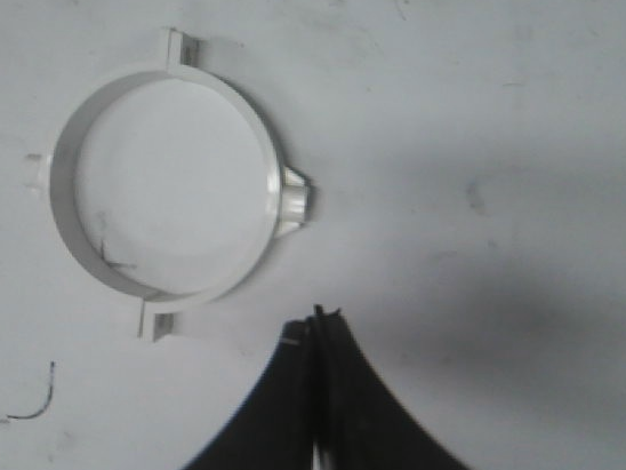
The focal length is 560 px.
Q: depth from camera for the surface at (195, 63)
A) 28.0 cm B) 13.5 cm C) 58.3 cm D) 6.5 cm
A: A)
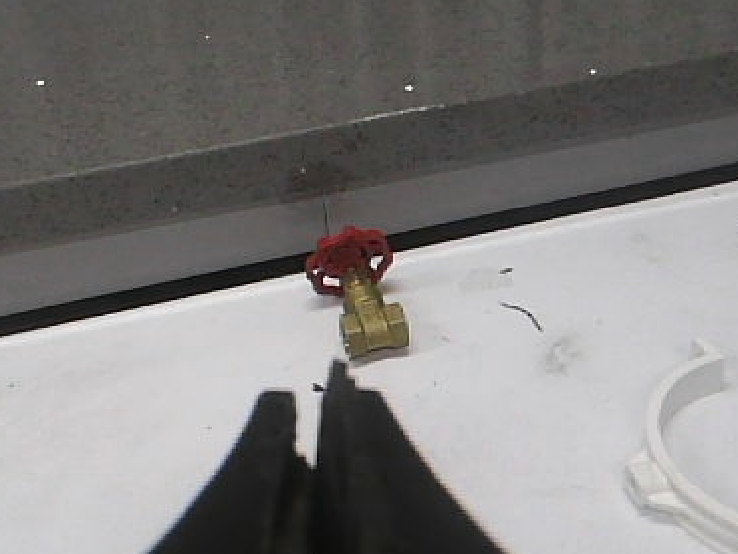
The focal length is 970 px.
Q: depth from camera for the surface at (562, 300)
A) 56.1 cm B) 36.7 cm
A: A)
